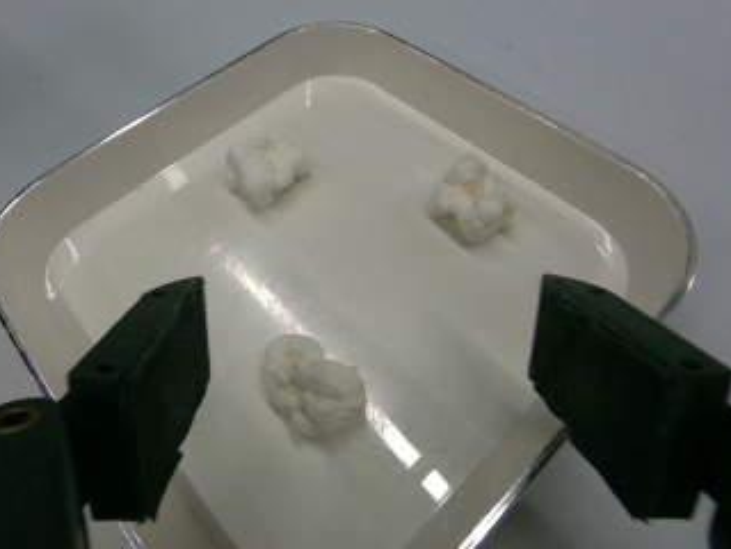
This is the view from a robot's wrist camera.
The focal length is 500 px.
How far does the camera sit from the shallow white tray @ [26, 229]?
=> 5.5 inches
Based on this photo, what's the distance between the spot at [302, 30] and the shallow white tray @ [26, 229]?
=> 4.5 inches
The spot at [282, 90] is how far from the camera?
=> 7.3 inches
